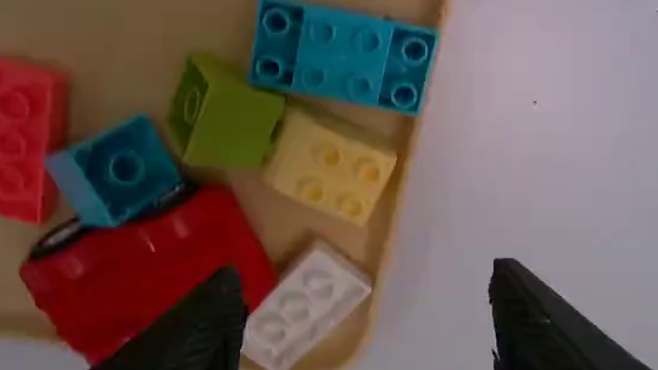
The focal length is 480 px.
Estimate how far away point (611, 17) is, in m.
0.187
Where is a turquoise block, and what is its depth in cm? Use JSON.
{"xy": [340, 56], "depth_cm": 16.8}
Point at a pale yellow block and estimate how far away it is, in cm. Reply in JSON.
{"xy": [330, 167], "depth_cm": 18.2}
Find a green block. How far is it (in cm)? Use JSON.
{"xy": [226, 117], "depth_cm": 16.9}
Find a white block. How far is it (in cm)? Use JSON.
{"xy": [305, 307], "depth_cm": 20.7}
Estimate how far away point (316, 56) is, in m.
0.168
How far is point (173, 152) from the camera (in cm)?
19.8
